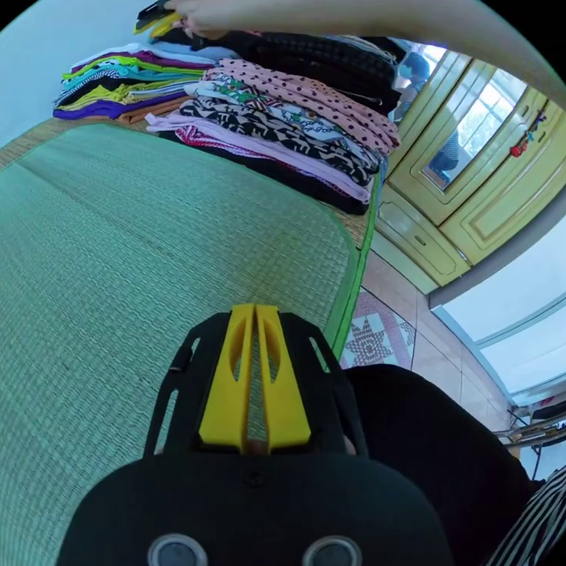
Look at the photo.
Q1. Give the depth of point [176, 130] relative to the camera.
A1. Roughly 15.4 cm

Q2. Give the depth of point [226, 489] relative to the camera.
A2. Roughly 3.5 cm

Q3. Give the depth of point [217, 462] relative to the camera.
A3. Roughly 4.2 cm

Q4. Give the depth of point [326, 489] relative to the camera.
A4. Roughly 3.8 cm

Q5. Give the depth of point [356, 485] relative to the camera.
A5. Roughly 3.8 cm

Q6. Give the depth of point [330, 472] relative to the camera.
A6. Roughly 4.2 cm

